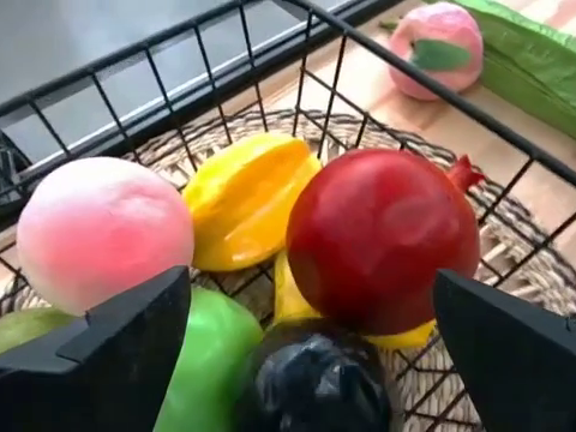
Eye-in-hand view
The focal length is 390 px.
**In which lateral direction, left or right, does the green pear-shaped fruit at (x=225, y=334) sit relative to the gripper?
[1] left
[2] right**
[1]

**Along the gripper frame's vertical axis, how far is the green pear-shaped fruit at (x=225, y=334) from where the gripper points?
[1] down: 0.042 metres
[2] up: 0.042 metres**
[1]

**Is the gripper going to be short of the green pear-shaped fruit at (x=225, y=334) even after moving 0.06 metres in the direction it points?
[1] Yes
[2] No**
[2]

